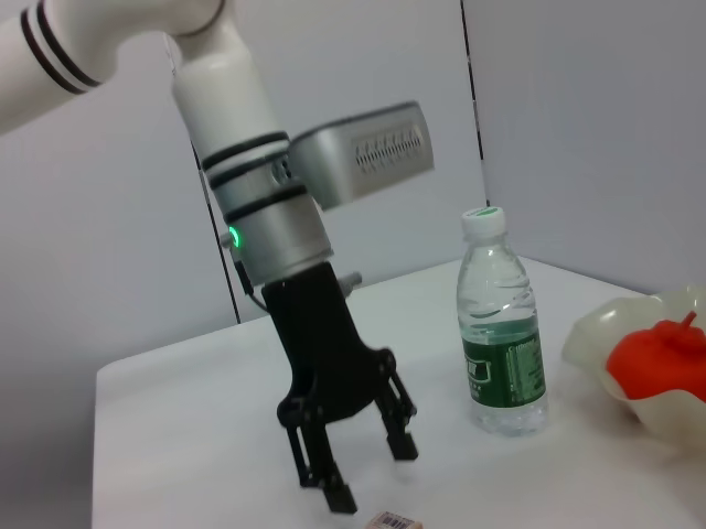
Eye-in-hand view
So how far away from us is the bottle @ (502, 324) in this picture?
Roughly 50.0 cm
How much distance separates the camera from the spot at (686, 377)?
Roughly 48.7 cm
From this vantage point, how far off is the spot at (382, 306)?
Roughly 88.5 cm
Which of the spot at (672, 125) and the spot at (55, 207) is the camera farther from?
The spot at (55, 207)
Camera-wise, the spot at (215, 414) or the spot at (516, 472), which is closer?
The spot at (516, 472)
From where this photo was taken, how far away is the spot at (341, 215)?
Roughly 94.7 cm
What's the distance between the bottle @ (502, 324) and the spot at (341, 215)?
Roughly 48.0 cm
